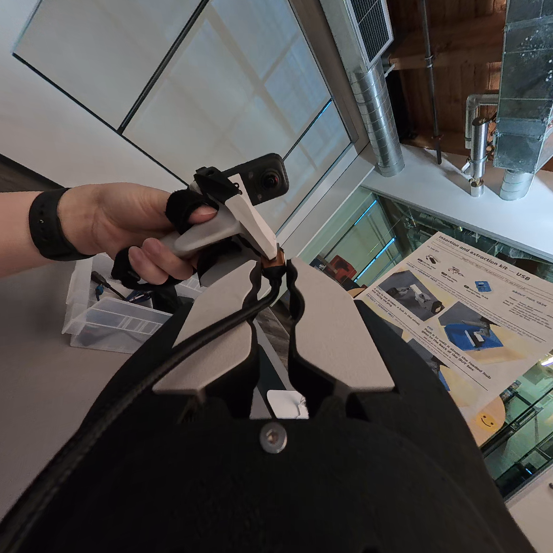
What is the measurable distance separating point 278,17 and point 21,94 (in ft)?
7.711

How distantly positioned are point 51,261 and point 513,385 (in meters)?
6.211

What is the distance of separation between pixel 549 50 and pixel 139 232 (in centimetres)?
229.1

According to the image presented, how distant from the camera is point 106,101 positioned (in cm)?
202.6

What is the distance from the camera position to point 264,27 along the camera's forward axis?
7.535 feet

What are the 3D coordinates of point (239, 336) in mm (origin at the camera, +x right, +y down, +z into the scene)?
(-13, 21, 80)

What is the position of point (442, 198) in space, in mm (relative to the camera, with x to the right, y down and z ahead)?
(1963, -921, 2742)

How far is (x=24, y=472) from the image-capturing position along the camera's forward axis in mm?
205

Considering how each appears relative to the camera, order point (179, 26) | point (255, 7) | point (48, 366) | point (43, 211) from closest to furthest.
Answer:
point (43, 211) → point (48, 366) → point (179, 26) → point (255, 7)

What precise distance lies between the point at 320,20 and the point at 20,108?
9.238 feet

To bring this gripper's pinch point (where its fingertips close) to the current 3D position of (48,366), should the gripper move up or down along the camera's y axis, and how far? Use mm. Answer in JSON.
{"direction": "down", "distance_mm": 117}

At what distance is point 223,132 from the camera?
2614mm

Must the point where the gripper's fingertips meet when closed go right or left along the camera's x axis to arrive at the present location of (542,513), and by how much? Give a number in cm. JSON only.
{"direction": "right", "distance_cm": 268.4}

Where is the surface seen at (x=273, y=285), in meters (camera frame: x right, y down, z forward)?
(-0.002, 0.005, 0.125)

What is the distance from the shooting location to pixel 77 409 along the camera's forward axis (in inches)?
10.54

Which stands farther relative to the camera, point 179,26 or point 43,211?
point 179,26

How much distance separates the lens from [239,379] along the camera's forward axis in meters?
0.070

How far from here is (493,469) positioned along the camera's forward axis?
4.000 metres

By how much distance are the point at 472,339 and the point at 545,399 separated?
533.9 cm

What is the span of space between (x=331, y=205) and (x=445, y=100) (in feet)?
5.659

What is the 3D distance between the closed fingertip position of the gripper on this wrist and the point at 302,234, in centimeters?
363.4

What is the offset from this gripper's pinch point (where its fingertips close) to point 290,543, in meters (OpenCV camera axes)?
(0.003, 0.050, -0.108)

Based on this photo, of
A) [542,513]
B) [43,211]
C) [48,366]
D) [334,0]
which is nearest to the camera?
[43,211]

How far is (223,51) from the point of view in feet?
7.352

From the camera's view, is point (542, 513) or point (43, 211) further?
point (542, 513)

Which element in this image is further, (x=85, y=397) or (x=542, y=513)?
(x=542, y=513)

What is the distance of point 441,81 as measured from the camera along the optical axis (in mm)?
2572
